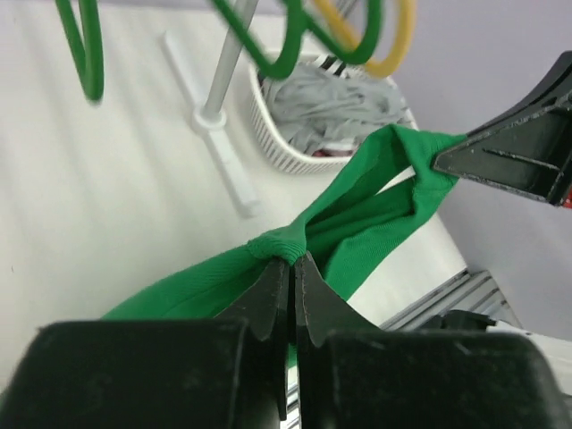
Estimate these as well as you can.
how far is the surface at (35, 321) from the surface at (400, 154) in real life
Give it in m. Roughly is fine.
About 0.42 m, straight-line.
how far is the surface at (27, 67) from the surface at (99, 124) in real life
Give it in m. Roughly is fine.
About 0.13 m, straight-line.
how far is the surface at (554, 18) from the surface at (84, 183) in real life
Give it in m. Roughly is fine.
About 0.77 m, straight-line.
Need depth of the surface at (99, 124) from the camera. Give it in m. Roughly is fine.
It's roughly 0.51 m from the lens.
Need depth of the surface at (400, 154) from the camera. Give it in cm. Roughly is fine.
About 27 cm.
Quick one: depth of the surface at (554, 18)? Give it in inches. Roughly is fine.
Roughly 22 in.
